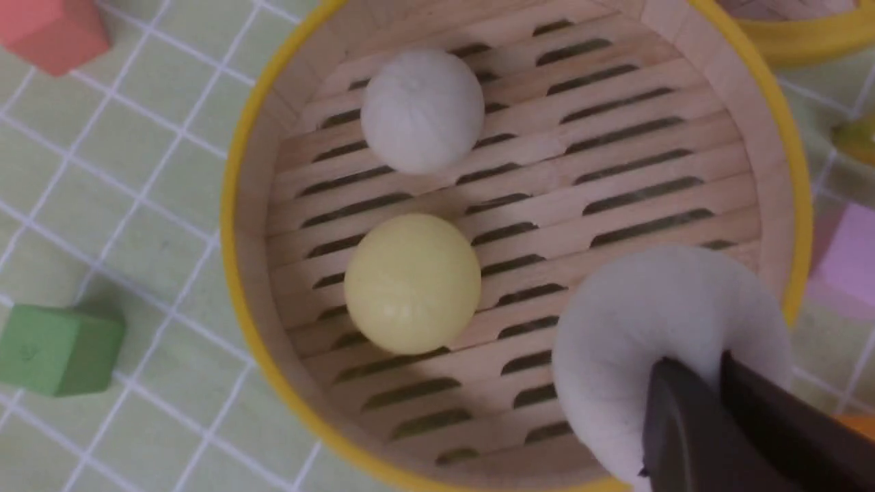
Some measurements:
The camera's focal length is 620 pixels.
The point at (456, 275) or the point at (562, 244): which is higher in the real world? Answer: It's the point at (456, 275).
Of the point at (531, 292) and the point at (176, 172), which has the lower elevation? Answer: The point at (176, 172) is lower.
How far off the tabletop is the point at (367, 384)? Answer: Its height is 3.2 cm.
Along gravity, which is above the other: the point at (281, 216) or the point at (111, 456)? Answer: It's the point at (281, 216).
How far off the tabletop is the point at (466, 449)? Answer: Its height is 2.9 cm.
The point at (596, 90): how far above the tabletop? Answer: It's 2.2 cm up.
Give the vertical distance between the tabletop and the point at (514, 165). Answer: Its height is 2.0 cm.
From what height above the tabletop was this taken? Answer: It's 28.9 cm up.
